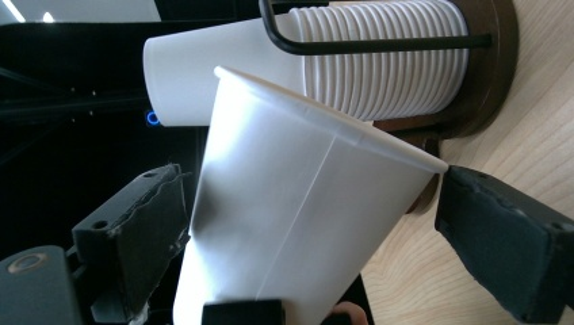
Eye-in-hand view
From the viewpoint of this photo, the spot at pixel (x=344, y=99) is 6.8 inches away.
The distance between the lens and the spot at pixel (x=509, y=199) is 2.7 inches.
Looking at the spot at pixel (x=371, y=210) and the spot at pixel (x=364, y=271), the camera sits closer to the spot at pixel (x=371, y=210).
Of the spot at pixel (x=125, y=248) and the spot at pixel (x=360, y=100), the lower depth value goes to the spot at pixel (x=125, y=248).
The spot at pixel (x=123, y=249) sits 2.4 inches from the camera.
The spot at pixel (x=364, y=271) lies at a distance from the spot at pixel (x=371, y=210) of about 16.0 inches.
